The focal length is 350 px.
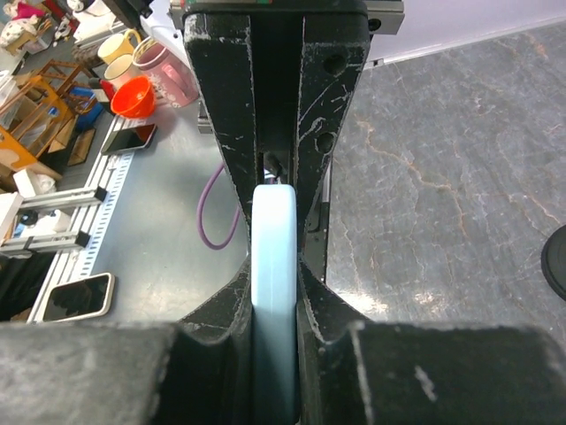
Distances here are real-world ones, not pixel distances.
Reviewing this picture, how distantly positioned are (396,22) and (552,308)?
0.399 metres

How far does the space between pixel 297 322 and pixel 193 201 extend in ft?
1.941

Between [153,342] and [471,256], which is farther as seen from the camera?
[471,256]

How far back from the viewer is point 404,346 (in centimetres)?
3.3

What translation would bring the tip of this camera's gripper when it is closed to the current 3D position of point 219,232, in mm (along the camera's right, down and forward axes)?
(-104, 12, 446)

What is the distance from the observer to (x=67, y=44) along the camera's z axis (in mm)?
3491

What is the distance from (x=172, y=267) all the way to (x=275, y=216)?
21.41 inches

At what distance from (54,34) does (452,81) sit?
463.9 cm

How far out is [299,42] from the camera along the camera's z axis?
119 millimetres

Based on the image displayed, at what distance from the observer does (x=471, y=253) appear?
1.414 feet

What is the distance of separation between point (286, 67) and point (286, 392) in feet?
0.358

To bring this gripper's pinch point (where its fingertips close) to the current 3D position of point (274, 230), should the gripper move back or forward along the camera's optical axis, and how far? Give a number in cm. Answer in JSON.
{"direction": "back", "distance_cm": 5.8}

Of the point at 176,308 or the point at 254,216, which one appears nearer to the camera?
the point at 254,216

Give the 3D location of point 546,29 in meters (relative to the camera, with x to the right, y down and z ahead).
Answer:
(0.420, -0.290, 0.543)

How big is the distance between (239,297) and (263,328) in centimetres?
1.2

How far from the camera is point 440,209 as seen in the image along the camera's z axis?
47.2cm

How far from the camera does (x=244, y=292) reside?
0.099m

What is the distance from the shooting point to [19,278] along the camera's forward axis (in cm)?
88.1

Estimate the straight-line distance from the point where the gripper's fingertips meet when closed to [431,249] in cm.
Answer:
36.3

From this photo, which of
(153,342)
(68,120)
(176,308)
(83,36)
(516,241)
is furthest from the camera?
(68,120)

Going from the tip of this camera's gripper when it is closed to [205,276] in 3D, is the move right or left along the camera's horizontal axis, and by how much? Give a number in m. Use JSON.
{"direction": "left", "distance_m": 0.121}

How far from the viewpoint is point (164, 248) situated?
0.623 m

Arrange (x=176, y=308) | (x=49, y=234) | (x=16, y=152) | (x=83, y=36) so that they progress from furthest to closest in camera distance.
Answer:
(x=16, y=152) > (x=83, y=36) > (x=49, y=234) > (x=176, y=308)

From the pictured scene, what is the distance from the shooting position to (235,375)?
0.061 m

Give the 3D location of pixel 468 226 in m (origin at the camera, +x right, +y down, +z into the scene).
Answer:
(0.243, 0.017, 0.448)

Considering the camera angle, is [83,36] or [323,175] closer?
[323,175]

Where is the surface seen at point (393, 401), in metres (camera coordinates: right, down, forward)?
(0.010, 0.016, 0.030)
